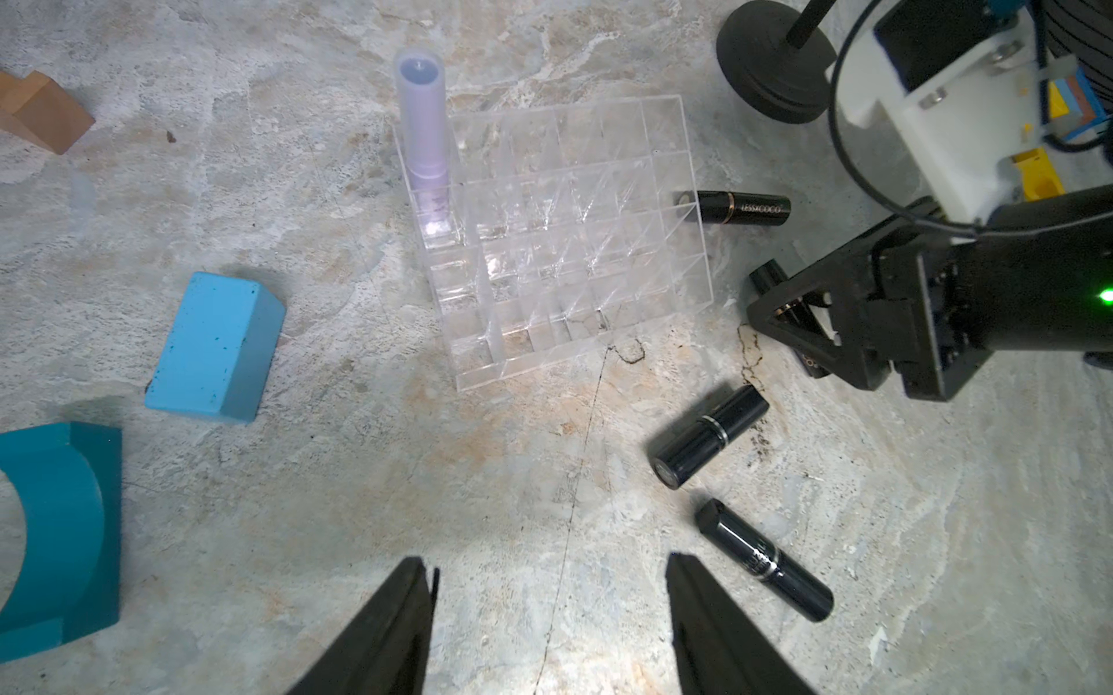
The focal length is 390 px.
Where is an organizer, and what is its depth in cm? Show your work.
Position in the image: (566, 254)
Edge pixels: (422, 260), (694, 205)
Span in the image = √((694 - 422)² + (260 - 205)²) = 278 px
Actual span ≈ 18.1 cm
Depth = focal length × actual span / span in the image = 390 × 18.1 / 278 = 25.4 cm
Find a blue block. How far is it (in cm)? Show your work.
Position in the image: (214, 363)
Edge pixels: (197, 416), (237, 278)
Span in the image = √((237 - 197)² + (416 - 278)²) = 144 px
Actual span ≈ 5.7 cm
Depth = focal length × actual span / span in the image = 390 × 5.7 / 144 = 15.4 cm
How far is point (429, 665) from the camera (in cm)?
17.4
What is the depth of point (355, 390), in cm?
19.8
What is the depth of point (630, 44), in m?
0.311
